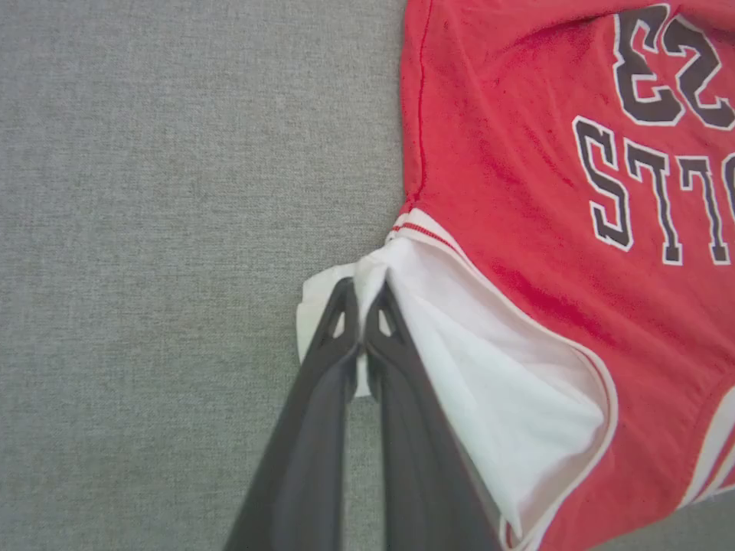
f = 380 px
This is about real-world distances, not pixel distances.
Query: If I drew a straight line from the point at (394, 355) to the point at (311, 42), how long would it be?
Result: About 17.1 cm.
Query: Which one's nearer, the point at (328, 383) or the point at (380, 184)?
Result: Should be the point at (328, 383).
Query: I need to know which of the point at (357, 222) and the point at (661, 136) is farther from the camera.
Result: It's the point at (661, 136).
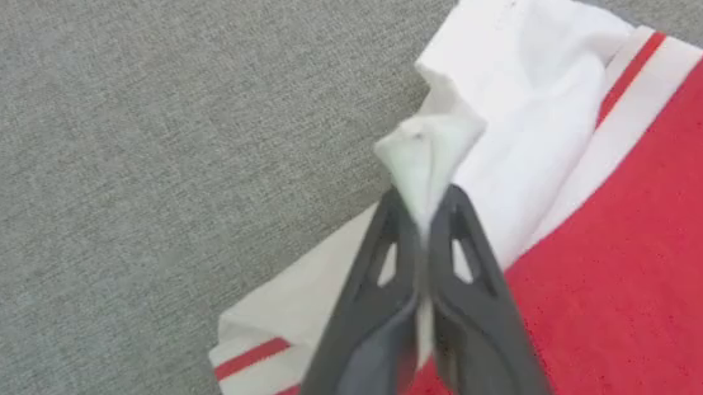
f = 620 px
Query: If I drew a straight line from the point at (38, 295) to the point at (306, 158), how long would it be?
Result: About 8.3 cm.
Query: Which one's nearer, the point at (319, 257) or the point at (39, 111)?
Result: Should be the point at (319, 257).
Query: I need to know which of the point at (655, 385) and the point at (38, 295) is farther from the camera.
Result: It's the point at (38, 295).
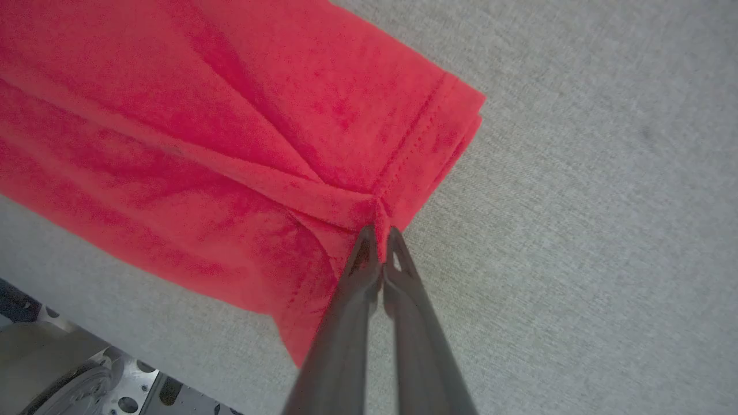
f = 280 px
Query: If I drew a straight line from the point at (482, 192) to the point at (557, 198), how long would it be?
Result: About 3.2 cm.
